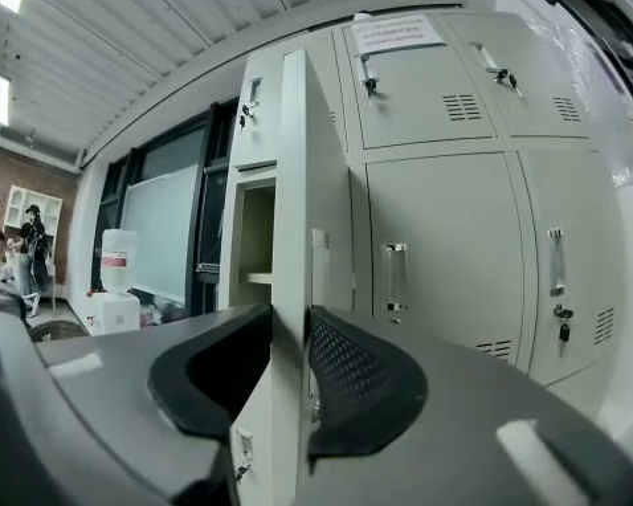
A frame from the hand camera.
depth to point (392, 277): 0.327 m
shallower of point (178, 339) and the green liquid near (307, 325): not in this picture
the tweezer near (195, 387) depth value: not visible
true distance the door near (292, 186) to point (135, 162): 3.330 m
